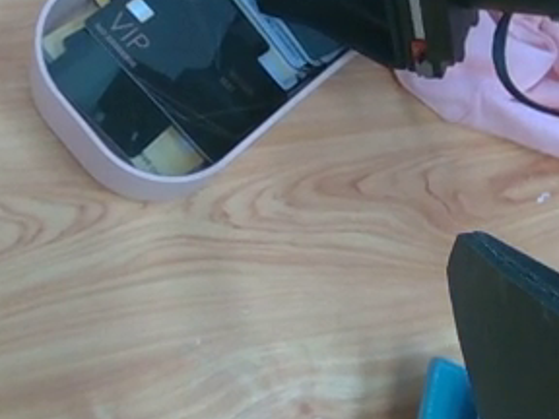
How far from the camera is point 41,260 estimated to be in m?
0.35

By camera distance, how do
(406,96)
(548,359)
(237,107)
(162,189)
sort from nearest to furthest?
(548,359), (162,189), (237,107), (406,96)

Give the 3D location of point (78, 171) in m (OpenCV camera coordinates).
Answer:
(-0.089, -0.017, 0.365)

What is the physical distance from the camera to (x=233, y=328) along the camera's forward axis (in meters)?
0.38

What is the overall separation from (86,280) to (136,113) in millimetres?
74

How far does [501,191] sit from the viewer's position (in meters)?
0.45

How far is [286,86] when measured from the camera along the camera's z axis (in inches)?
15.29

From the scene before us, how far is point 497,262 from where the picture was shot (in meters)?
0.13

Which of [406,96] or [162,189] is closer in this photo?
[162,189]

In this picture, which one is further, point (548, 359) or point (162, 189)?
point (162, 189)

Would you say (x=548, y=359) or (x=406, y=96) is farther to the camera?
(x=406, y=96)

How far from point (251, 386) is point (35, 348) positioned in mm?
94

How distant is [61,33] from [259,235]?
0.13m

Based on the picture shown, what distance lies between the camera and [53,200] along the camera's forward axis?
35.8cm

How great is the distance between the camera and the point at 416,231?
42.4 cm

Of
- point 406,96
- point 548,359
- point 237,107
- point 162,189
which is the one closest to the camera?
point 548,359

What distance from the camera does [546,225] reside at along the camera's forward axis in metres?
0.46

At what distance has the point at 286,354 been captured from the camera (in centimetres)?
38.2

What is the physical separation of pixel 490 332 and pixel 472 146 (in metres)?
0.33

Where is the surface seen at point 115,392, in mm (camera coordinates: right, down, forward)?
(-68, 75, 349)

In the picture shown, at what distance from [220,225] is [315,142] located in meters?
0.07

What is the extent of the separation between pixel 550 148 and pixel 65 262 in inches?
10.22

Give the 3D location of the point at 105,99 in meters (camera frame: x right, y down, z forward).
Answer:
(-0.075, -0.047, 0.351)
